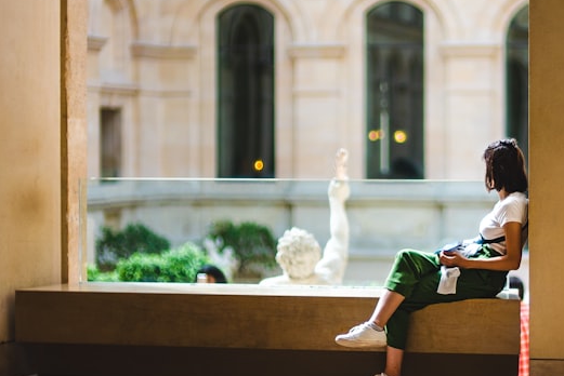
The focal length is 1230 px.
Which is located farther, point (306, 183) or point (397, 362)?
point (306, 183)

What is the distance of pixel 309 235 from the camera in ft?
30.6

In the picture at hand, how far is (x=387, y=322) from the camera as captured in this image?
798 centimetres

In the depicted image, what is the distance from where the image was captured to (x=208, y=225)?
9973mm

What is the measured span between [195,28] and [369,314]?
21769mm

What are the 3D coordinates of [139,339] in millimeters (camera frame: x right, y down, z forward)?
(-986, 1051, 8590)

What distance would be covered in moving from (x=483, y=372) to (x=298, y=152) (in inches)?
827

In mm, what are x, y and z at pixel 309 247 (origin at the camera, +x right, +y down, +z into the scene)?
(204, 449, 9206)

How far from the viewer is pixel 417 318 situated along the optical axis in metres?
8.07

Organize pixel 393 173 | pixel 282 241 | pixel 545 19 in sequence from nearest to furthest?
pixel 545 19 → pixel 282 241 → pixel 393 173

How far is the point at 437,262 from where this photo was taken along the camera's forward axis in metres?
8.13

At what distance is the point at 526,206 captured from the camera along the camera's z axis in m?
7.99

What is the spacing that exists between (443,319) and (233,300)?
1.45 m

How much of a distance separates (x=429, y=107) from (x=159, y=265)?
755 inches

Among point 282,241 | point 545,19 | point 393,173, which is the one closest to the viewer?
point 545,19

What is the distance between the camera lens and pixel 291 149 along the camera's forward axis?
29.2m

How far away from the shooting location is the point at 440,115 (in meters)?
28.1

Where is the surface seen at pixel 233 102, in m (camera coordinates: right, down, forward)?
(-1.18, -2.08, 29.75)

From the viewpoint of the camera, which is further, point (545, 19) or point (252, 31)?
point (252, 31)

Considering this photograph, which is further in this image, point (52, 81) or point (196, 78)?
point (196, 78)

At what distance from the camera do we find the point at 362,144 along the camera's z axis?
2895 cm

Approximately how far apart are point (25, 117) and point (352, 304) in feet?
8.92

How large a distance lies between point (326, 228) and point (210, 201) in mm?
1119
